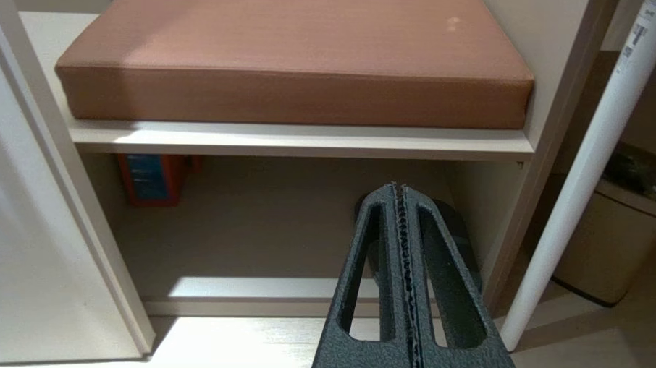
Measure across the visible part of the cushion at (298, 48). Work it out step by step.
Actual span: about 66.5 cm
Endpoints: (72, 43), (518, 54)
Span in the image = sqrt((518 - 72)^2 + (54 - 43)^2) = 446 px
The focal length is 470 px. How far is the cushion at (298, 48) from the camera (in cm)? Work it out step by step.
Depth = focal length * actual span / span in the image = 470 * 66.5 / 446 = 70.1 cm
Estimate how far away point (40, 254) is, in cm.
67.5
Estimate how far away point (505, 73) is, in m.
0.67
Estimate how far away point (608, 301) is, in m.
0.99
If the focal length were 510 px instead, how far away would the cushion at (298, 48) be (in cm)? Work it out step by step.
Depth = focal length * actual span / span in the image = 510 * 66.5 / 446 = 76.0 cm
